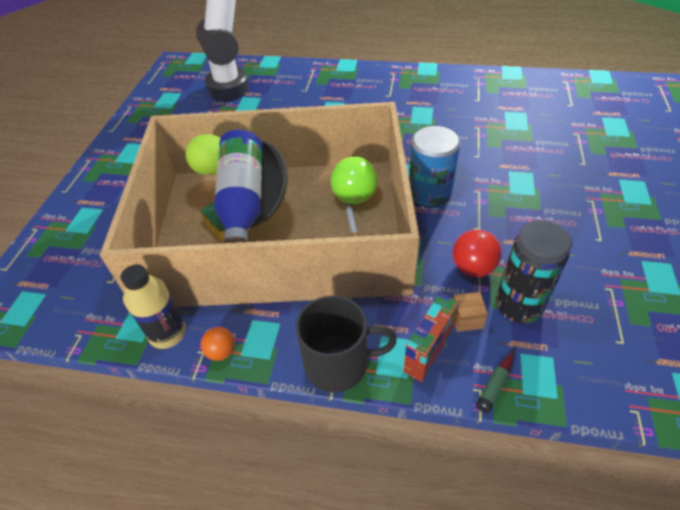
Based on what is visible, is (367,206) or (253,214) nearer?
(253,214)

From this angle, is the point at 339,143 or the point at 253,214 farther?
the point at 339,143

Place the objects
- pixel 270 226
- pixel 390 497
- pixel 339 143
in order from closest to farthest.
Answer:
pixel 270 226 < pixel 339 143 < pixel 390 497

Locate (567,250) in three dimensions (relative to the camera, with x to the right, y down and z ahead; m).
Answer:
(0.260, -0.005, 0.570)

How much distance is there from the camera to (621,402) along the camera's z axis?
596 mm

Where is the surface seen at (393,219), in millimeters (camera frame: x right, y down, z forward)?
(86, -57, 805)

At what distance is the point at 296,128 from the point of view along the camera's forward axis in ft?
2.75

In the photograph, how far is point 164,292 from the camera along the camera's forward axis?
2.031ft

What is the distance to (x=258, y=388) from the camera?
2.070ft

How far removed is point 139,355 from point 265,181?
0.31 metres

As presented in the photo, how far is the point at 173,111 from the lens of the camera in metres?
1.04

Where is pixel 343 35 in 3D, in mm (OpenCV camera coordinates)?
(20, -1191, 2712)

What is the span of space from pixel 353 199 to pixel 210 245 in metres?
0.26

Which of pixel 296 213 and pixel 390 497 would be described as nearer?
pixel 296 213

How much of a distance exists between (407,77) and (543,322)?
0.64 meters

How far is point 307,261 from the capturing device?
2.129ft

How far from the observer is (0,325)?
71.1 centimetres

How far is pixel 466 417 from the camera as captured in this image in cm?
59.3

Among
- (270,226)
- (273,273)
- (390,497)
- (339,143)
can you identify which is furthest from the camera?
(390,497)

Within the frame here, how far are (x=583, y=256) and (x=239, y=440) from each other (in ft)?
3.19

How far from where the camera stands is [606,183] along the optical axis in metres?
0.84

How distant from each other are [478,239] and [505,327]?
12.4 cm

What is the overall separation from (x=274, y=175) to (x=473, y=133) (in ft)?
1.35
